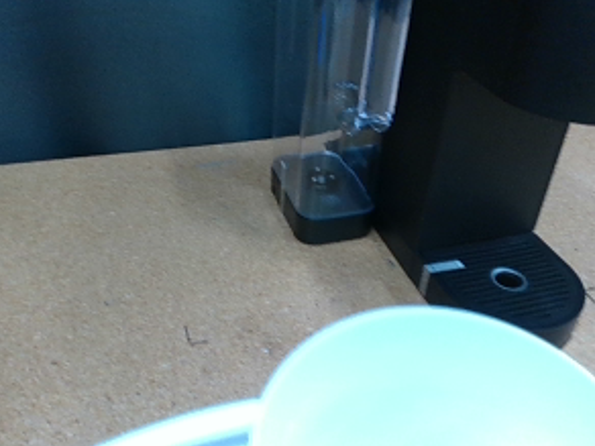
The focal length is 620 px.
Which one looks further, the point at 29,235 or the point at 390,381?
the point at 29,235

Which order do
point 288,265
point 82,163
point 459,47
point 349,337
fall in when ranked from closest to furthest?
1. point 349,337
2. point 459,47
3. point 288,265
4. point 82,163

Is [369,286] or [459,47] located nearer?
[459,47]

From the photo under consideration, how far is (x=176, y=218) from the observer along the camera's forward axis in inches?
23.66

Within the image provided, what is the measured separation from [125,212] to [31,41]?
0.196 metres

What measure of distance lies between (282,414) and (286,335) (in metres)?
0.364

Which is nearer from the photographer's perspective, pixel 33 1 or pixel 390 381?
pixel 390 381

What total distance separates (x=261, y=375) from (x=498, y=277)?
0.208m

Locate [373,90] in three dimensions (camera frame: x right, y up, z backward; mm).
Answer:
(55, 96, -452)

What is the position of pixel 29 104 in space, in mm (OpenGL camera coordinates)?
(-279, 123, -657)

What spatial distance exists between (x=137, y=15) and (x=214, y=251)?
0.259 m

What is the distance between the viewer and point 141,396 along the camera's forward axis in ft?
1.412

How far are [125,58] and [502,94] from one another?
1.359 feet

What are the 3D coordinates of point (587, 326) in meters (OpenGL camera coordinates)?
(0.234, -0.084, -0.506)

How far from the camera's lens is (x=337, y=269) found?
0.549 metres

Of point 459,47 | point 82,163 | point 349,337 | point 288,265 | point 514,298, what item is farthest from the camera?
point 82,163

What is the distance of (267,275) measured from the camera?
538 millimetres

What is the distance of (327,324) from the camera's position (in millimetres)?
494

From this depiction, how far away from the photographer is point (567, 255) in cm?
58.3

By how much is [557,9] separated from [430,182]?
0.571ft

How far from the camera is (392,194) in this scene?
550 mm

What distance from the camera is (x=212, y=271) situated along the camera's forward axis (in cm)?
54.0

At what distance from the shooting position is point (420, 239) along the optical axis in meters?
0.519
